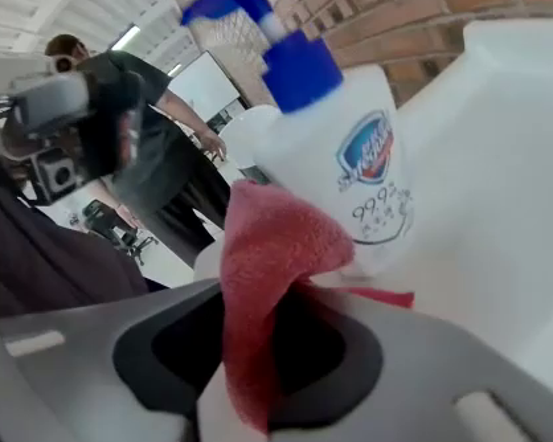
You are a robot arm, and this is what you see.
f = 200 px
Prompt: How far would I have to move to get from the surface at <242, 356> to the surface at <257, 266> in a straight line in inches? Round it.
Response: roughly 2 inches

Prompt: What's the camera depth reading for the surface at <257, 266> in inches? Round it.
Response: Roughly 3 inches.

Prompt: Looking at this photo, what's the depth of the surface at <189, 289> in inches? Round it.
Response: Looks like 3 inches.

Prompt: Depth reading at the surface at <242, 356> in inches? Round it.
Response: About 4 inches from the camera.

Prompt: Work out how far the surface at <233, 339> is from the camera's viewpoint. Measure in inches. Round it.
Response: I'd say 4 inches.

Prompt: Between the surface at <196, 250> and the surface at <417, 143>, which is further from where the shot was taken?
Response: I think the surface at <196, 250>.

